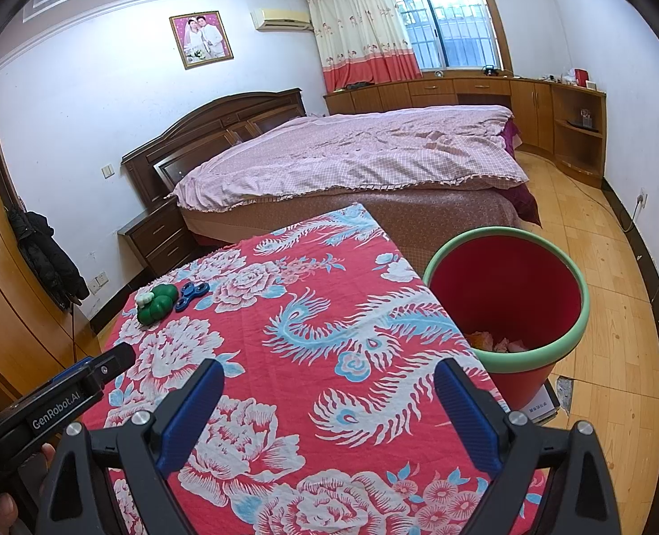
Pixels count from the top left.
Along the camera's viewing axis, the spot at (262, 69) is 2.3 m out.
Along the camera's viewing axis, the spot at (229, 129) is 2.2 m out.
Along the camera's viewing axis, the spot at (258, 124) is 2.4 m out.
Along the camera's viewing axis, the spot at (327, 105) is 3.2 m out.
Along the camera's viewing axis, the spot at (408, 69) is 2.5 m out.
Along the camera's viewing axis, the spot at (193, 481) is 0.2 m out.
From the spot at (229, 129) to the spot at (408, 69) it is 2.1 m.
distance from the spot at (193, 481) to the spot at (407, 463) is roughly 0.2 m
